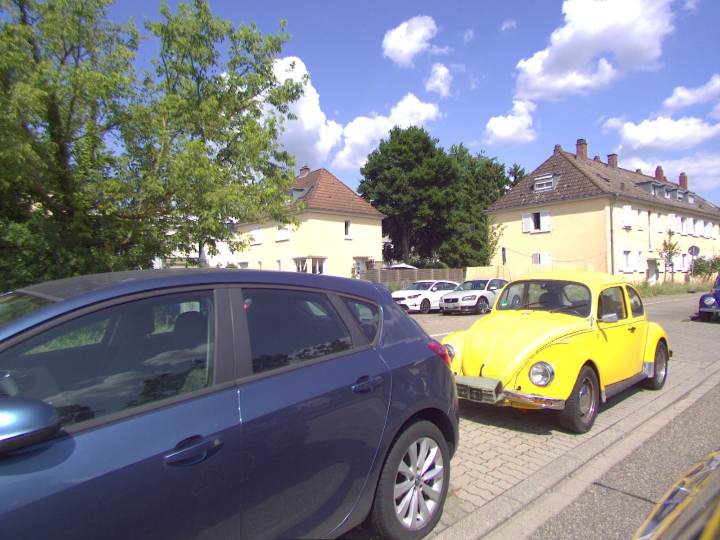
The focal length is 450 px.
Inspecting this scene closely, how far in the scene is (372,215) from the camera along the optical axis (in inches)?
1445

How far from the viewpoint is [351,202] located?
118 ft

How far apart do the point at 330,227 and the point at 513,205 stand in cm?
1389

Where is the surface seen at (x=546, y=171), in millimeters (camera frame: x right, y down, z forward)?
(13992, -7171, 34729)

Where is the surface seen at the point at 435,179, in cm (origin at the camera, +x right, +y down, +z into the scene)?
(652, -755, 3922)

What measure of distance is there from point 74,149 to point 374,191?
30.9 meters

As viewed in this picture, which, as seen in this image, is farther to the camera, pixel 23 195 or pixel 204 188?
pixel 23 195

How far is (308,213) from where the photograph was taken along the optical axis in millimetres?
32497

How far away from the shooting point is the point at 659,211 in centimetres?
3458

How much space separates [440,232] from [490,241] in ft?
46.4

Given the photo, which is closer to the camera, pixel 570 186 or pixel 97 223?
pixel 97 223

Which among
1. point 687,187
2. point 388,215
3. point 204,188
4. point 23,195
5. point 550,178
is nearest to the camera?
point 204,188

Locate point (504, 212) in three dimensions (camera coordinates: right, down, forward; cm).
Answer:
(1112, -429, 3557)

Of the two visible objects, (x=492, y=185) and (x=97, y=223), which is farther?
(x=492, y=185)

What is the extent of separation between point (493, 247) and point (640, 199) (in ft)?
38.0

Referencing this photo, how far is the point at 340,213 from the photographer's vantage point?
34.4 m

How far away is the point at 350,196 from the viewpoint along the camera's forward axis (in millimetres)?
36605

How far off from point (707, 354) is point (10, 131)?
11968 millimetres

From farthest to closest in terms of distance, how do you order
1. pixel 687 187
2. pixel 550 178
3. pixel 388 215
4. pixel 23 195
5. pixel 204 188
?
pixel 687 187 → pixel 388 215 → pixel 550 178 → pixel 23 195 → pixel 204 188

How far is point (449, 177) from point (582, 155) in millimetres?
11001

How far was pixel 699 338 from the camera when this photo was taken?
1000 centimetres

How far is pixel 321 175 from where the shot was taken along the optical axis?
119 ft

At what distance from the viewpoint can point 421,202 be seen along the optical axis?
39.0 m
